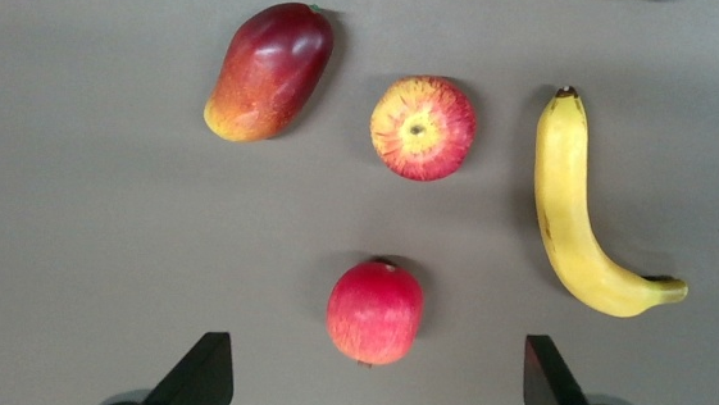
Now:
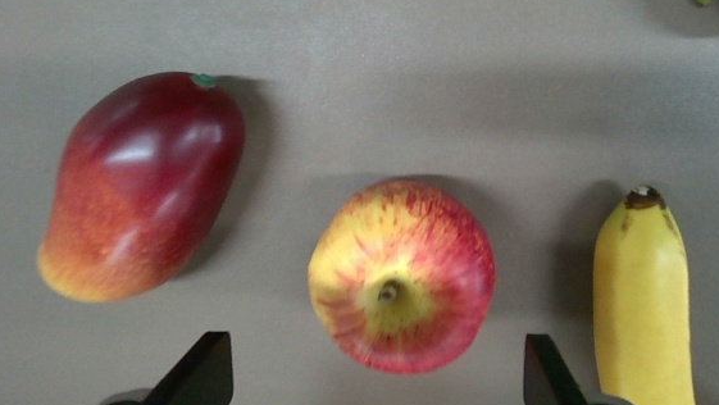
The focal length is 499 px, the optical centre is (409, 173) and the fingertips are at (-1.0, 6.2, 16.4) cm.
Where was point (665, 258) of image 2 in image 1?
[575, 126]
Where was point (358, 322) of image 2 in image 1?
[398, 145]
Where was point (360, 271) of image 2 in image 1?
[402, 115]
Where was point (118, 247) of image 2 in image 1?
[262, 102]
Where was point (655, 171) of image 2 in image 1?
[576, 79]
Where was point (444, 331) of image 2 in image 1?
[445, 152]
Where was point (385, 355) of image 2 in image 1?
[412, 166]
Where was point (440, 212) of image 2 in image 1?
[447, 87]
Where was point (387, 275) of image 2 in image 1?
[416, 119]
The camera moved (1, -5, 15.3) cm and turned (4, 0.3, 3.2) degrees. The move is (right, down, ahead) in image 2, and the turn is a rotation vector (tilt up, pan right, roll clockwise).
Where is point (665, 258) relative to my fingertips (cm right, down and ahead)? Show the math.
Same point in image 1: (575, 126)
Lens distortion: small
With the camera's turn undone = (575, 126) rotated by (-4, -0.3, -3.2) degrees = (569, 152)
Parallax in y = 152 - 258 = -106 px
Pixels from centre = 152 - 173 = -21 px
Depth = (focal length * move down - pixels from centre * move ahead) / parallax = (499 * (-5) - (-21) * 15.3) / (-106) = (-2495 - (-321.3)) / (-106) = -2173.7 / (-106) = 20.5 cm
Right of the camera = (x - centre x) * depth / focal length = (665 - 409) * 20.5 / 499 = 10.5 cm
Down from the camera = (y - centre y) * depth / focal length = (258 - 173) * 20.5 / 499 = 3.5 cm
From the fingertips = (right, down, depth) - fingertips = (10.5, 3.5, 20.5) - (-1.0, 6.2, 16.4) = (11.5, -2.7, 4.1) cm
Between the fingers? no
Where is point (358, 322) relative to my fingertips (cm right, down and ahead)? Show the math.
Same point in image 1: (398, 145)
Lens distortion: small
With the camera's turn undone = (398, 145) rotated by (-4, -0.3, -3.2) degrees = (395, 181)
Parallax in y = 181 - 322 = -141 px
Pixels from centre = 181 - 173 = 8 px
Depth = (focal length * move down - pixels from centre * move ahead) / parallax = (499 * (-5) - 8 * 15.3) / (-141) = (-2495 - 122.4) / (-141) = -2617.4 / (-141) = 18.6 cm
Right of the camera = (x - centre x) * depth / focal length = (358 - 409) * 18.6 / 499 = -1.9 cm
Down from the camera = (y - centre y) * depth / focal length = (322 - 173) * 18.6 / 499 = 5.6 cm
From the fingertips = (right, down, depth) - fingertips = (-1.9, 5.6, 18.6) - (-1.0, 6.2, 16.4) = (-0.9, -0.6, 2.2) cm
Between the fingers? no
